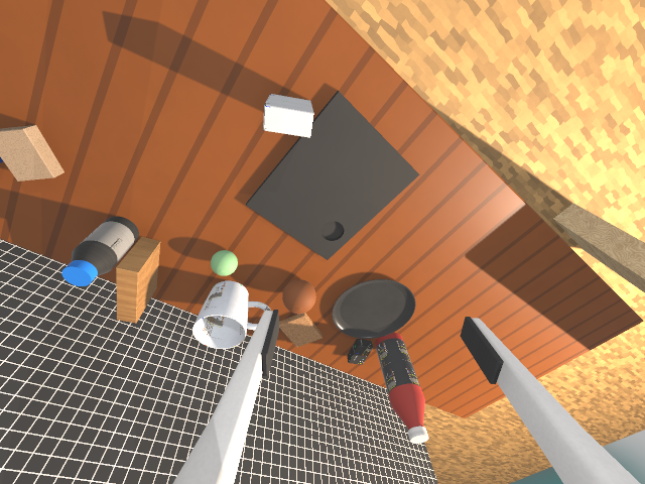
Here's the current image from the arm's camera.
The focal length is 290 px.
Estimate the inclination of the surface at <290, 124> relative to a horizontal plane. 0°.
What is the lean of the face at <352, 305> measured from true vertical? 90°.
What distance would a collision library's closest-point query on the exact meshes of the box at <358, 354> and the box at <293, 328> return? 8 centimetres.
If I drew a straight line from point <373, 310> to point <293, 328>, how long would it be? 16 centimetres.
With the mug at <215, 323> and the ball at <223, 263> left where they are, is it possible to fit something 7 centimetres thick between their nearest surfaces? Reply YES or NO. NO.
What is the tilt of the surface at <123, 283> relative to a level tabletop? 0°.
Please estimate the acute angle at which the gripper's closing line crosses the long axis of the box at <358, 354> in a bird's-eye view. 75°.
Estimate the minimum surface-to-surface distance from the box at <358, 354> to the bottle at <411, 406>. 1 centimetre.
